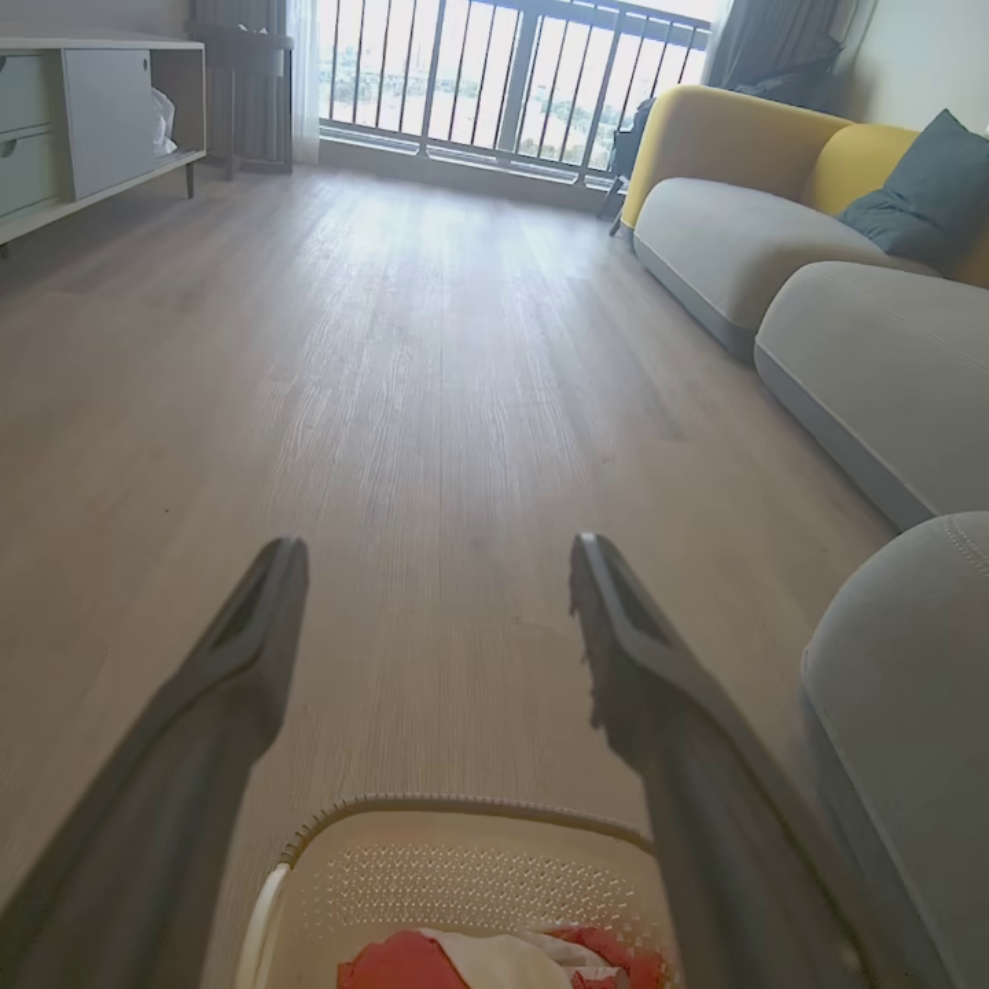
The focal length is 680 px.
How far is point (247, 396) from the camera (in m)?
1.255
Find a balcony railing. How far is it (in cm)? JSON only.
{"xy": [518, 81], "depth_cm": 328.2}
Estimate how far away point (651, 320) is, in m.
2.057
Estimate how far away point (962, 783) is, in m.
0.495
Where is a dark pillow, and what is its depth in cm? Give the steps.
Position in the image: (940, 184)
Edge pixels: (888, 254), (976, 134)
Span in the image = √((976 − 888)² + (254 − 134)²) = 149 px
Actual span ≈ 35.3 cm
Distance from the camera = focal length × actual span ÷ span in the image = 680 × 35.3 ÷ 149 = 161.1 cm
